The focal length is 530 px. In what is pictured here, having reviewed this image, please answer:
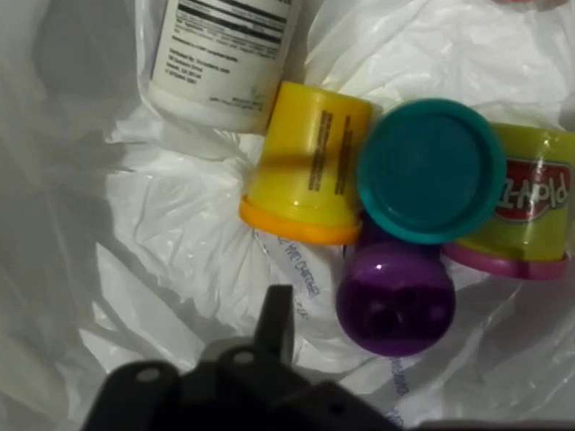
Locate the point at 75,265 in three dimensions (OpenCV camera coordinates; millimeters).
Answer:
(-91, 22, 241)

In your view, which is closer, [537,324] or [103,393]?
[103,393]

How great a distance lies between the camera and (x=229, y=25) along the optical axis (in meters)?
0.180

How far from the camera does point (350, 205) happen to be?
0.676 ft

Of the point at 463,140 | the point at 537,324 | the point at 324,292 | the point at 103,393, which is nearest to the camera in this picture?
the point at 103,393

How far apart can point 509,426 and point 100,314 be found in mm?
194

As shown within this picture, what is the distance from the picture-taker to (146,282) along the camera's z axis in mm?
251

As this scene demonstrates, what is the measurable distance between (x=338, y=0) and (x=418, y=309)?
0.407 ft

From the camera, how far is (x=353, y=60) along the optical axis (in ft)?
0.715

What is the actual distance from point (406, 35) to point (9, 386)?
19.6cm

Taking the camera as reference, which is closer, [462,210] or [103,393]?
[103,393]

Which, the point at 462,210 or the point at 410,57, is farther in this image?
the point at 410,57

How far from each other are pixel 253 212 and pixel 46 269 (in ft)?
0.304

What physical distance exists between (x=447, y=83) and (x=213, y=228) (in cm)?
11.9

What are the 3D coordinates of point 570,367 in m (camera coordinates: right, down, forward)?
(0.111, 0.060, 0.200)

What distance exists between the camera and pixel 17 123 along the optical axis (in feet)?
0.738

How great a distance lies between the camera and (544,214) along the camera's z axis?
19.2 cm

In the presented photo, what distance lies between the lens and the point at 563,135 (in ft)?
0.626

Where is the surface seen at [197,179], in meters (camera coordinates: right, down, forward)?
(-0.038, -0.016, 0.238)

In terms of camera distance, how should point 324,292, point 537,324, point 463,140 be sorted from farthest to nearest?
point 324,292
point 537,324
point 463,140

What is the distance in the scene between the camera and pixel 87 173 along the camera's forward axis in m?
0.240

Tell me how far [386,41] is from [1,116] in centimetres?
14.8

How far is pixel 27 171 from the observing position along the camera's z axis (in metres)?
0.226
